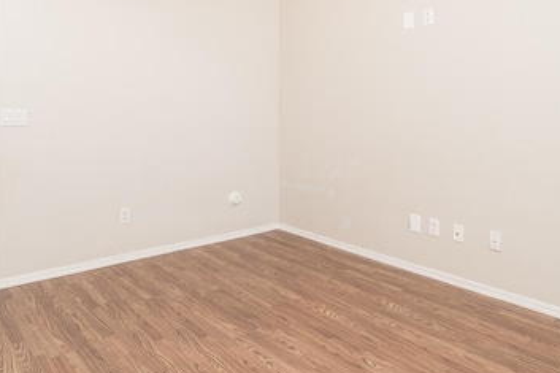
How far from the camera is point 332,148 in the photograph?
13.0 ft

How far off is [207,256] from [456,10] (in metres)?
2.54

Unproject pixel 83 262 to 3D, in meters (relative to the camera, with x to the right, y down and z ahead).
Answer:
(-1.43, 0.54, 3.35)

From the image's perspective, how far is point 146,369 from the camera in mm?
2160

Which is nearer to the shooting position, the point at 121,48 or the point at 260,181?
the point at 121,48

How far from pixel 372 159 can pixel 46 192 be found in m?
2.40

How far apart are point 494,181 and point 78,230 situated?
281 cm

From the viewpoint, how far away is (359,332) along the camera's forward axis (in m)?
2.57

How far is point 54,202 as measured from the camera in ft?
10.3

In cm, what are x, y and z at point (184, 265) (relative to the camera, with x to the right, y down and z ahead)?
(-72, 58, 351)

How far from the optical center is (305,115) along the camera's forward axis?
4.17 meters

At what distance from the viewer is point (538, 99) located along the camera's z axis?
8.95 ft

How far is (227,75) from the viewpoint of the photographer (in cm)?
400

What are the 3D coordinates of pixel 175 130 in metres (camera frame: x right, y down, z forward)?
(-0.87, -0.46, 3.72)

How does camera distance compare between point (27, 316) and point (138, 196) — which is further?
point (138, 196)

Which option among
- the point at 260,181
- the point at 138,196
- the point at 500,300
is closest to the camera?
the point at 500,300

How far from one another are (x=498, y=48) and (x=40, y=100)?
9.72 ft

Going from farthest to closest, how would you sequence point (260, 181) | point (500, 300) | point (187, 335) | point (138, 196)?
1. point (260, 181)
2. point (138, 196)
3. point (500, 300)
4. point (187, 335)

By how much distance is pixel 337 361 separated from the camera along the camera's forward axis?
2288 mm

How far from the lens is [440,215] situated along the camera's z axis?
330cm

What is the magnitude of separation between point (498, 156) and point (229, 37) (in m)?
2.34

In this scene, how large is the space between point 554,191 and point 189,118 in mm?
2597
